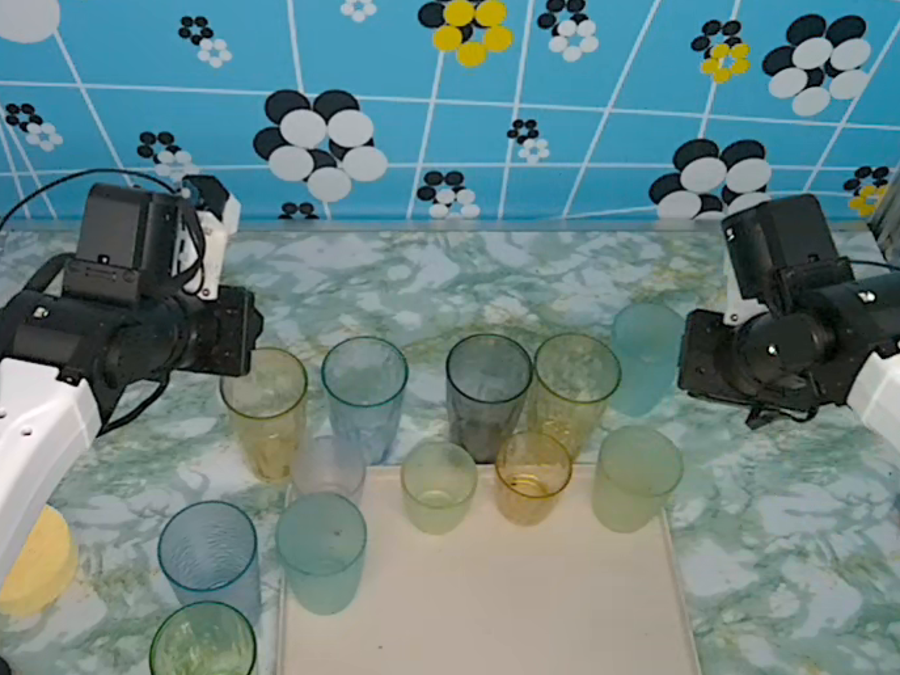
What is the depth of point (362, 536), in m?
0.84
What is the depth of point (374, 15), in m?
1.05
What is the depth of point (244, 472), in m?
1.00
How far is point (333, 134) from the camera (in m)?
1.17
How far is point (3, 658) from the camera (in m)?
0.88
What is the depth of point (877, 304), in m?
0.57
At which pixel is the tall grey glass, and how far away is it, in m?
(489, 372), 0.983 m
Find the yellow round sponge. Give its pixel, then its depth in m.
(38, 569), 0.914 m
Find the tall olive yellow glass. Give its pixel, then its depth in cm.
(571, 401), 90.2 cm
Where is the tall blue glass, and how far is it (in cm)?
(359, 371), 97.2 cm
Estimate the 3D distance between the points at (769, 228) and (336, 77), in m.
0.59
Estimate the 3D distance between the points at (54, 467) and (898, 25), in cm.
99.1
